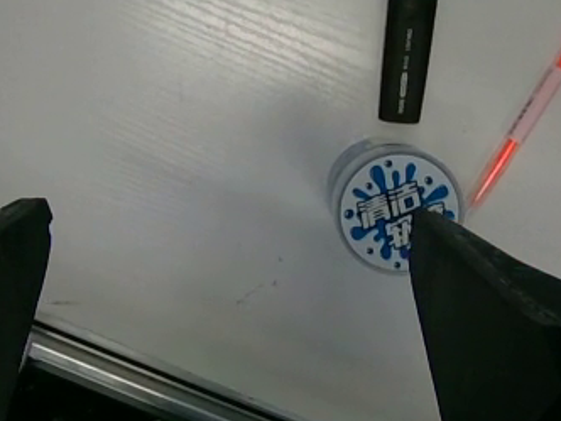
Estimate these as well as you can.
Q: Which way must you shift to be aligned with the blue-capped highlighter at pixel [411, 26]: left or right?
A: Right
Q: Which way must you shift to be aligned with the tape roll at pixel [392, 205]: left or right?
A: Right
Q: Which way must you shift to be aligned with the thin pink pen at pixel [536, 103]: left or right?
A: Right
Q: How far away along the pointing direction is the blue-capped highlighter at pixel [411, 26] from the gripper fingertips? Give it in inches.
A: 8.1 in
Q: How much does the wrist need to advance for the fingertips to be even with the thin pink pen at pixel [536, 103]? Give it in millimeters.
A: 182 mm
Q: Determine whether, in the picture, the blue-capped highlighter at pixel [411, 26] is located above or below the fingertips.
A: Above
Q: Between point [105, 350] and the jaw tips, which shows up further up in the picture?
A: The jaw tips
